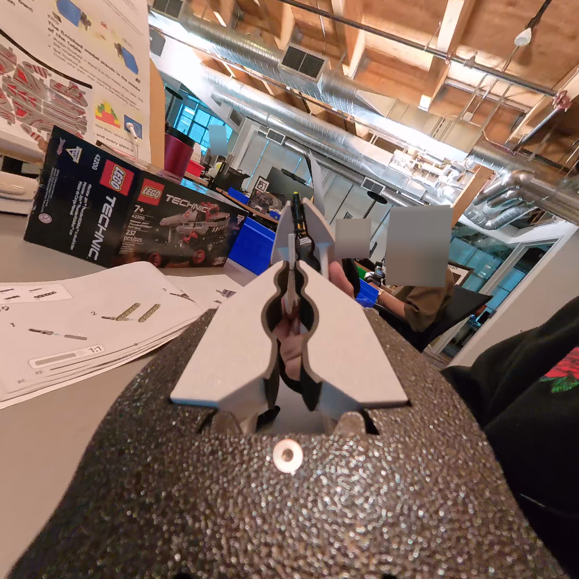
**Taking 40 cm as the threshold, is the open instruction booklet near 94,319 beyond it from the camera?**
no

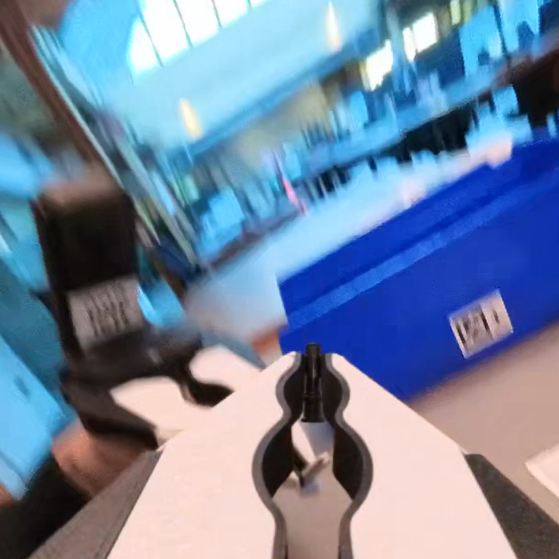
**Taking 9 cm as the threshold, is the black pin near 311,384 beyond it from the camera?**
yes

